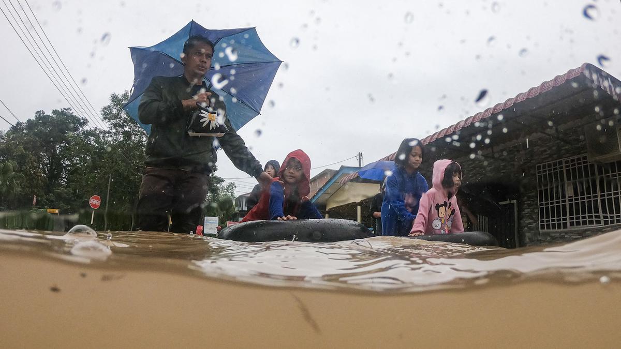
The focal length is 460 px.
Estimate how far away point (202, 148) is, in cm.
273.4
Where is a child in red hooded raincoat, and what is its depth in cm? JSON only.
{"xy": [287, 192], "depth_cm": 346.6}
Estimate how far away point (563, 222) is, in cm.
266.5
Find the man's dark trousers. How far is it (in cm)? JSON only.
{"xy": [171, 200], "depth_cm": 269.1}
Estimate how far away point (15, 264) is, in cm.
187.9
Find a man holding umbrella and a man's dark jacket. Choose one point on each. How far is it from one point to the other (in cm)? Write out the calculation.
Man holding umbrella: at (185, 147), depth ~ 269.5 cm
Man's dark jacket: at (176, 135), depth ~ 268.3 cm
Difference across the image ~ 8.2 cm
Depth difference = 269.5 - 268.3 = 1.2 cm
Distance = sqrt(difference across the image**2 + depth difference**2) = sqrt(8.2**2 + 1.2**2) = 8.3 cm
